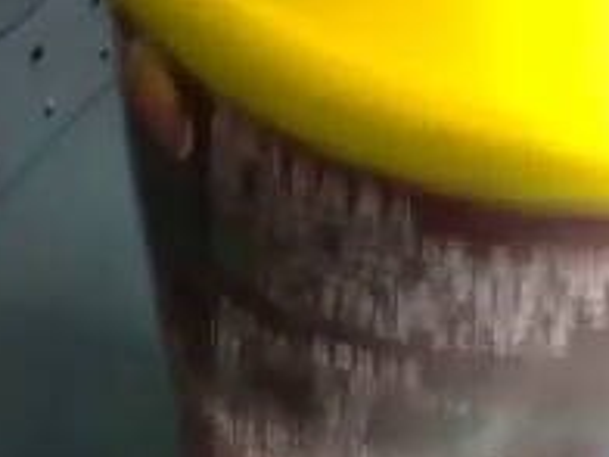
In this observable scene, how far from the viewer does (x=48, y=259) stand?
28.3 centimetres

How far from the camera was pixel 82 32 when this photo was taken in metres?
0.300

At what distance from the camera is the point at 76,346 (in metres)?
0.269

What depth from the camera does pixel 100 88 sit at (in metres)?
0.319

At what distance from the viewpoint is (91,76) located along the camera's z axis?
312 millimetres

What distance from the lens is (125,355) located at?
0.881 ft

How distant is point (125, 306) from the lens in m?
0.277

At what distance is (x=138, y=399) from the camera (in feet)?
0.861
